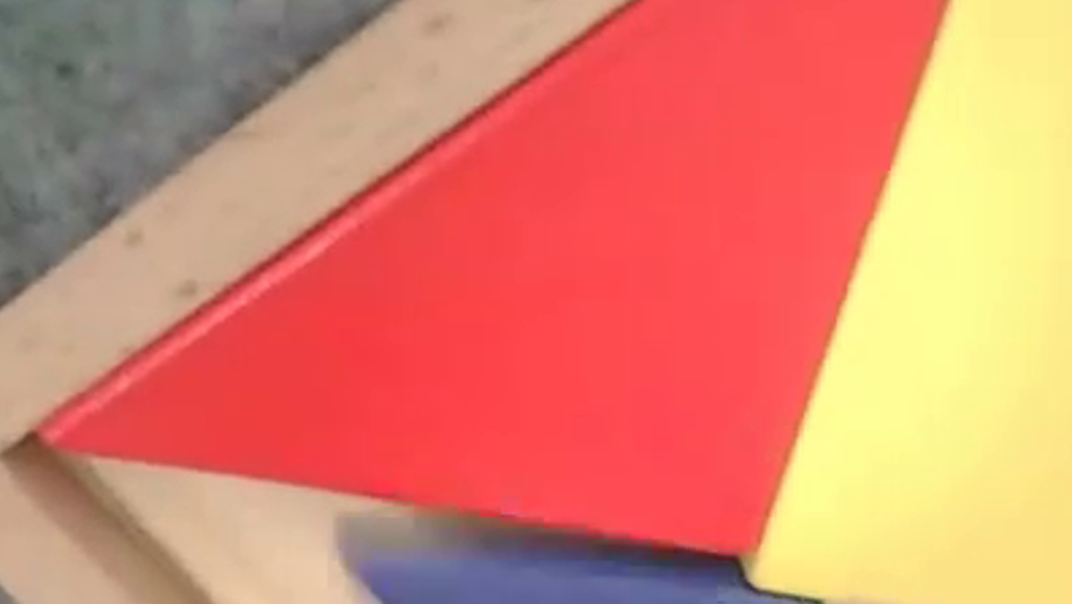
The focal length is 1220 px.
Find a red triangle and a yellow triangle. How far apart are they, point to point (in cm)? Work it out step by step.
Red triangle: pixel (561, 323), depth ≈ 11.1 cm
Yellow triangle: pixel (1057, 445), depth ≈ 11.6 cm
Difference in the image plane ≈ 4.9 cm
Depth difference = 11.6 − 11.1 = 0.5 cm
Total distance = √(difference in the image plane² + depth difference²) = √(4.9² + 0.5²) = 4.9 cm
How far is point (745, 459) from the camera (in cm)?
11.7
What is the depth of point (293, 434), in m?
0.12
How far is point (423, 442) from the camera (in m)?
0.12
